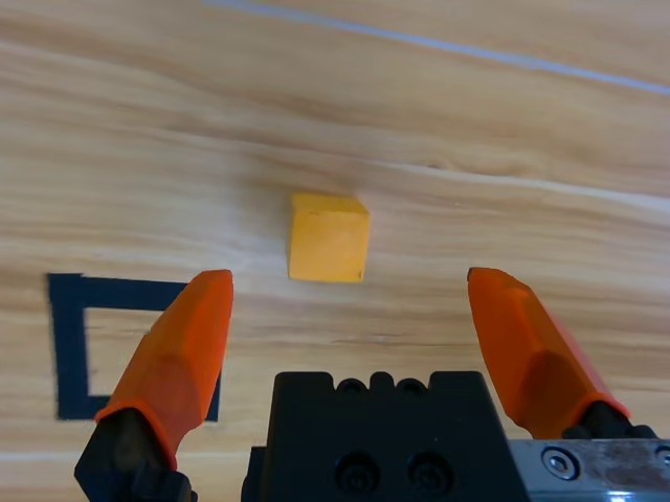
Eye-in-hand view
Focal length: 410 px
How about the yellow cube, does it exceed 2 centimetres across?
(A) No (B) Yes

(B)

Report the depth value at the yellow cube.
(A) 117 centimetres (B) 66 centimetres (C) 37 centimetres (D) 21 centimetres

(D)

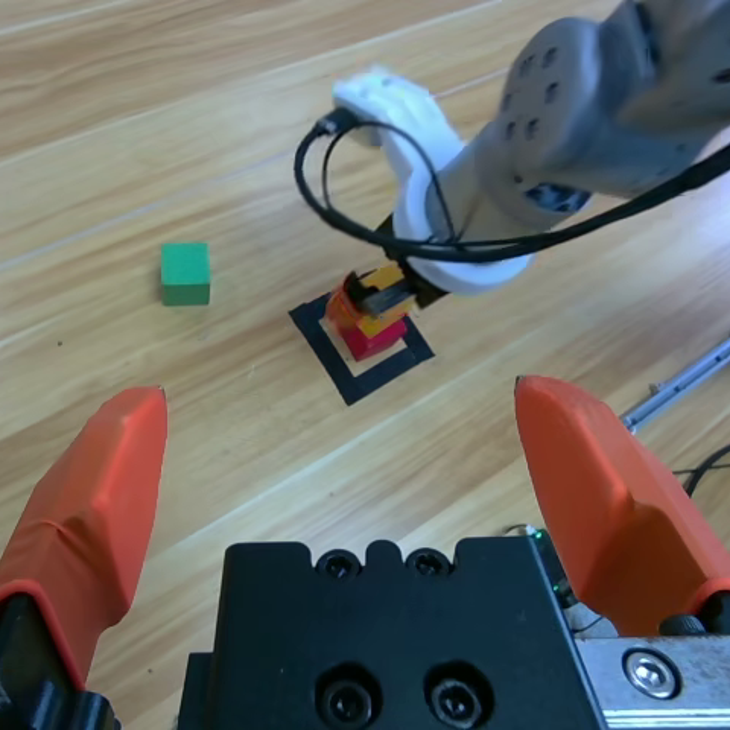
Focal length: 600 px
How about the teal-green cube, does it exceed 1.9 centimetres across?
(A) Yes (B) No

(A)

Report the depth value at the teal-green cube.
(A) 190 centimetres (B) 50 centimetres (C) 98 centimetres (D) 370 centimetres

(B)

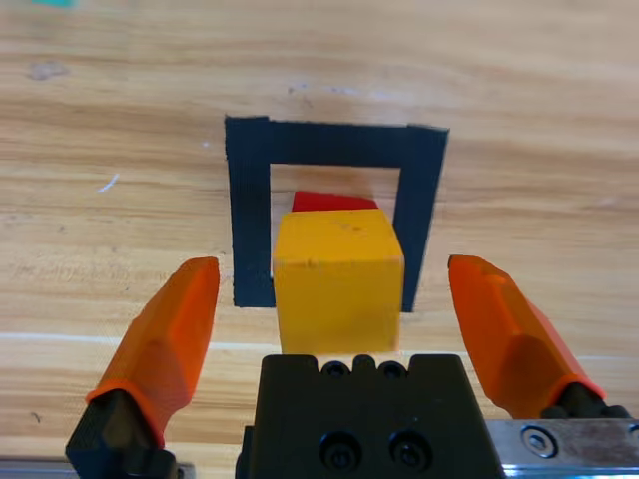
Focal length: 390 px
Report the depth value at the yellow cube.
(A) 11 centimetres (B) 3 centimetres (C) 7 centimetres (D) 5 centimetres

(A)

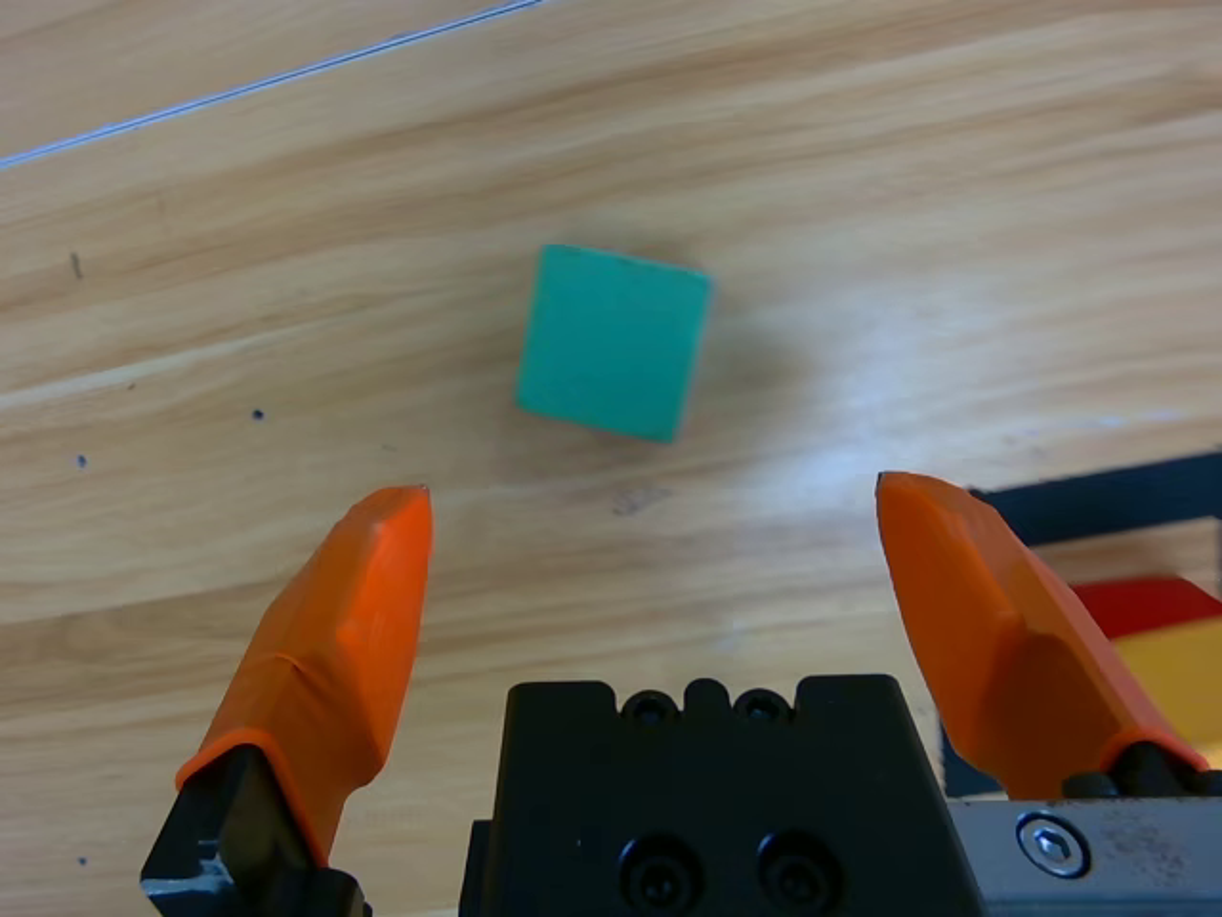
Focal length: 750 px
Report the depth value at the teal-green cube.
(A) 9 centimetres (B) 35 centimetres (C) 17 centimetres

(C)

